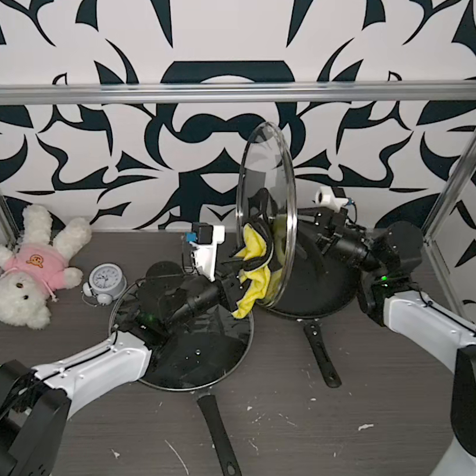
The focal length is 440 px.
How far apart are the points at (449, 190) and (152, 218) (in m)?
0.793
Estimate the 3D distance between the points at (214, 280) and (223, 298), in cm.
3.2
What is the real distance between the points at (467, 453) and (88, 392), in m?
0.454
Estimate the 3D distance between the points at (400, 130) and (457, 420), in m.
0.744
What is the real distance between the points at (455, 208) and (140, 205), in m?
0.845
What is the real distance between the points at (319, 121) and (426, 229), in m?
0.501
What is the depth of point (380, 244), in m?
0.675
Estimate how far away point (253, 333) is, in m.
0.919
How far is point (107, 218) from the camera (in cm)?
124.0
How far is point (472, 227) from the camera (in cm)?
109.7
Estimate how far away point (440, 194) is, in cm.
118.4
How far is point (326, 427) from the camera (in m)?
0.885
